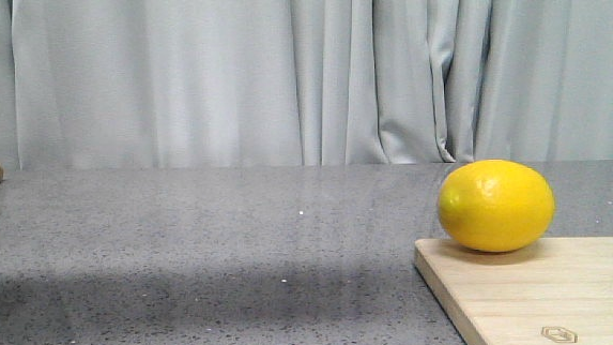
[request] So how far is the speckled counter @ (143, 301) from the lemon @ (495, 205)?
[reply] approx. 24.0 cm
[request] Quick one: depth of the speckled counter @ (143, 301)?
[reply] approx. 35.8 cm
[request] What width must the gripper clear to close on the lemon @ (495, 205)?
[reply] approx. 7.5 cm
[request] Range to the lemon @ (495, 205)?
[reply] approx. 34.1 cm
